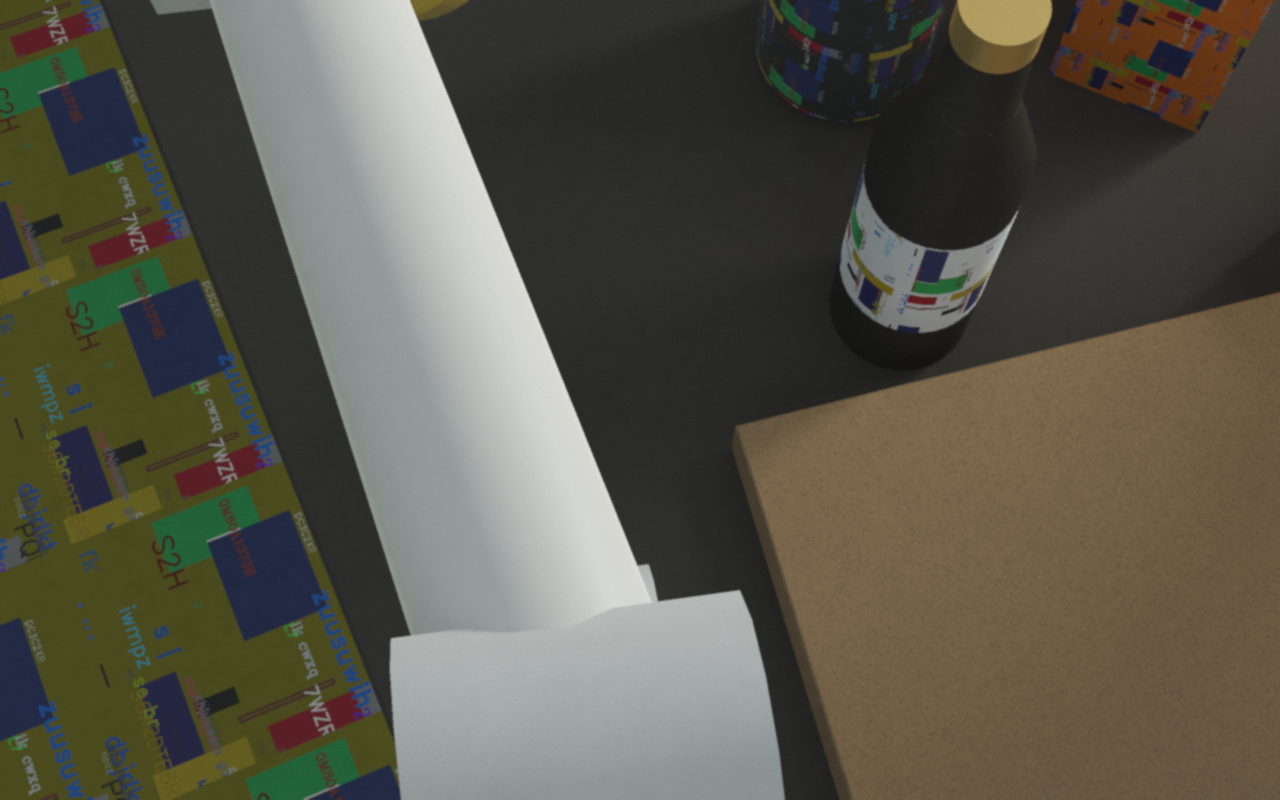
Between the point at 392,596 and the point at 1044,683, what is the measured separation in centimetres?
25.9

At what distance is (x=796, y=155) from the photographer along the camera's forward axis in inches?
33.87

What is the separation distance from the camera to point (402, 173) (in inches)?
17.27

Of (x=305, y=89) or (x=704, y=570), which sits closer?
(x=305, y=89)

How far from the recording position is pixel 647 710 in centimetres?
35.4

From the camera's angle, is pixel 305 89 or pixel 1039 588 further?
pixel 1039 588

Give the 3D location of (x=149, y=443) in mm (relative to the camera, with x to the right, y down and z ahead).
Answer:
(-397, 35, 1571)

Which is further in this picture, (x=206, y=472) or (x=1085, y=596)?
(x=206, y=472)

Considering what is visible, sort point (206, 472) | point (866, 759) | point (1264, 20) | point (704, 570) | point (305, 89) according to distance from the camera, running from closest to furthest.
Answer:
point (305, 89) < point (866, 759) < point (704, 570) < point (1264, 20) < point (206, 472)

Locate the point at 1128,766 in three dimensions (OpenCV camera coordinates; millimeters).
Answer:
(185, 139, 736)

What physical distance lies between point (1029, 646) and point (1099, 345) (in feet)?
0.437

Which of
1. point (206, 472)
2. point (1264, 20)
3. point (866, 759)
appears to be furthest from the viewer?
point (206, 472)

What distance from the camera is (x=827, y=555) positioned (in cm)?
76.4

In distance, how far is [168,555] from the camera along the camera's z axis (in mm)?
1536

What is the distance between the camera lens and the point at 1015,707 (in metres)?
0.743

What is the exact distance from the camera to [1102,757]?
73.7 centimetres

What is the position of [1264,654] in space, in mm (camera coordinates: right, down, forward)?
(242, 99, 754)

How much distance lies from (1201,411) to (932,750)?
0.182 meters

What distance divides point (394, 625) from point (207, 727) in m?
0.764

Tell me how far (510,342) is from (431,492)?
4.1 centimetres

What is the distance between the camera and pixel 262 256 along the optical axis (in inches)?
32.91

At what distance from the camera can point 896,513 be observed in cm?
77.1

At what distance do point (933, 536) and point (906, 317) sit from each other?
8.8 cm
